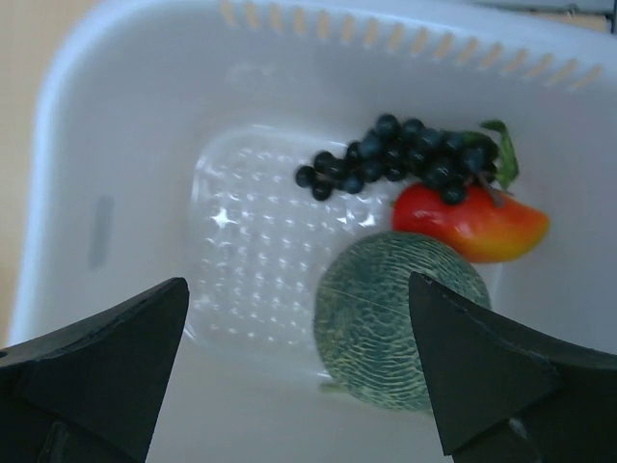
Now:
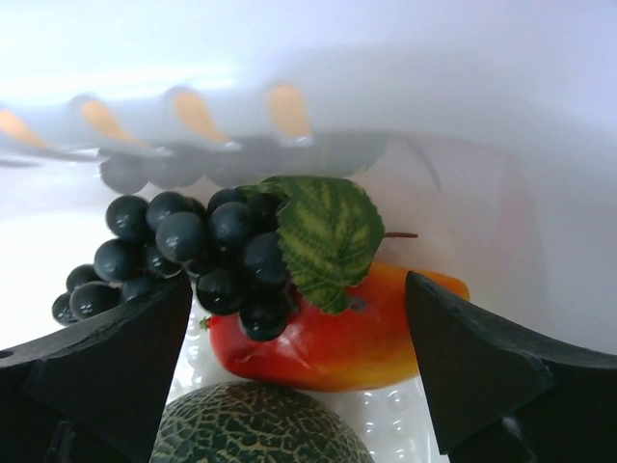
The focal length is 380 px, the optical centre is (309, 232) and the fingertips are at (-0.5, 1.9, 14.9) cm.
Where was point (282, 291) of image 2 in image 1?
[464, 184]
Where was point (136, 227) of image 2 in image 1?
[393, 130]
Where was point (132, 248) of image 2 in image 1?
[384, 142]
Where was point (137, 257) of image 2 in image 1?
[385, 147]
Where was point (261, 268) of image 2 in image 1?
[471, 165]
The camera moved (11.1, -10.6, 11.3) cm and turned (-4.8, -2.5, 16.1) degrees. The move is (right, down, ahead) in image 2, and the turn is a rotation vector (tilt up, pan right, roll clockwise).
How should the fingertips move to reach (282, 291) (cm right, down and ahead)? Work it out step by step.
In image 1: (464, 184)
Lens distortion: small
With the camera's turn undone = (464, 184) rotated by (4.8, 2.5, -16.1) degrees = (462, 105)
Parallax in y = 105 - 291 = -186 px
Pixels from centre = 105 - 232 = -127 px
Depth = (focal length · move down - pixels from centre · move ahead) / parallax = (380 · (-10.6) - (-127) · 11.3) / (-186) = (-4028 - (-1435.1)) / (-186) = -2592.9 / (-186) = 13.9 cm
Right of the camera = (x - centre x) · depth / focal length = (282 - 309) · 13.9 / 380 = -1.0 cm
Down from the camera = (y - centre y) · depth / focal length = (291 - 232) · 13.9 / 380 = 2.2 cm
From the fingertips = (right, down, depth) - fingertips = (-1.0, 2.2, 13.9) - (-0.5, 1.9, 14.9) = (-0.5, 0.3, -1.0) cm
Between the fingers? yes
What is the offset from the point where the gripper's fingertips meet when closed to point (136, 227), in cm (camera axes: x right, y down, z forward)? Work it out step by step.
In image 1: (393, 130)
Lens distortion: small
With the camera's turn undone = (393, 130) rotated by (4.8, 2.5, -16.1) degrees = (376, 72)
Parallax in x = 376 - 136 = 240 px
Pixels from centre = 376 - 309 = 67 px
Depth = (focal length · move right - pixels from centre · move ahead) / parallax = (380 · 11.1 - 67 · 11.3) / 240 = (4218 - 757.1) / 240 = 3460.9 / 240 = 14.4 cm
Right of the camera = (x - centre x) · depth / focal length = (136 - 309) · 14.4 / 380 = -6.6 cm
Down from the camera = (y - centre y) · depth / focal length = (227 - 232) · 14.4 / 380 = -0.2 cm
From the fingertips = (right, down, depth) - fingertips = (-6.6, -0.2, 14.4) - (-0.5, 1.9, 14.9) = (-6.1, -2.1, -0.5) cm
Between the fingers? no
